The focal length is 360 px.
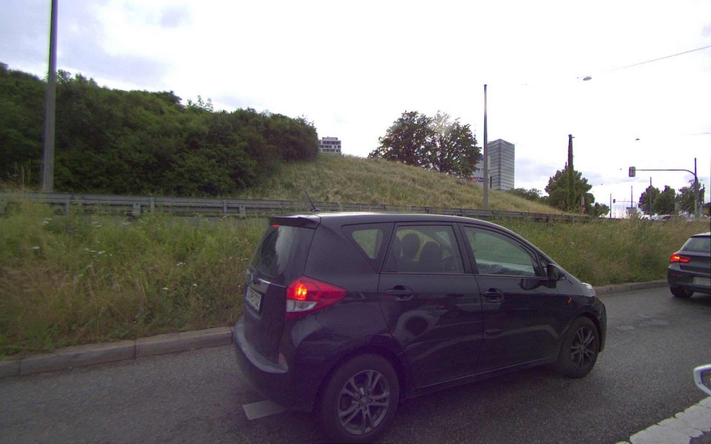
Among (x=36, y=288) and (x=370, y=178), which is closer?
(x=36, y=288)

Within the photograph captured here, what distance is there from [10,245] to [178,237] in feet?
6.84

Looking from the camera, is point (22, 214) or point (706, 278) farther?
point (706, 278)

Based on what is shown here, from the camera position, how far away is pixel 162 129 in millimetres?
21440

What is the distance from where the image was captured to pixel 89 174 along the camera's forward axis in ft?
61.7

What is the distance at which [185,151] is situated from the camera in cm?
2162

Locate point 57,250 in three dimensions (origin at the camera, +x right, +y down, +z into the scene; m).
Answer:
(-4.02, 0.33, 4.87)

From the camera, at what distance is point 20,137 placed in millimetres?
16987

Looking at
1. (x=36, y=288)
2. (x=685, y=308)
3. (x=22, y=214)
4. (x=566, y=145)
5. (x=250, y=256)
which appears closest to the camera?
(x=250, y=256)

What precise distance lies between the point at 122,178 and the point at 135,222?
1587 centimetres

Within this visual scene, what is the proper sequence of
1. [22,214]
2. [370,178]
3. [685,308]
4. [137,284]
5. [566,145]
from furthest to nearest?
1. [566,145]
2. [370,178]
3. [685,308]
4. [22,214]
5. [137,284]

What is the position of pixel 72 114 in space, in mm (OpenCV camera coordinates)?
(-14101, -5215, 17976)

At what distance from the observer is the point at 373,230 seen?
2.74 metres

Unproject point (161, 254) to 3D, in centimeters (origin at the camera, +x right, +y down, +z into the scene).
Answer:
(-317, 46, 588)

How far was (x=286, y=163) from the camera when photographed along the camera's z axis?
99.3 ft

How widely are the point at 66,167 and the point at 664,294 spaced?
23.9 metres

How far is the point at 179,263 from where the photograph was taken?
5.76 m

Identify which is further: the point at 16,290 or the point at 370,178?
the point at 370,178

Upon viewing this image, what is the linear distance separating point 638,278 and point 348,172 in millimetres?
24905

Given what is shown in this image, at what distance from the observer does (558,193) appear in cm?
5103

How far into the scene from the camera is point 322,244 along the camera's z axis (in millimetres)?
2486

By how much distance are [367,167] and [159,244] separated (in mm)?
31399

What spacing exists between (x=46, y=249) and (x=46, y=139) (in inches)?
631
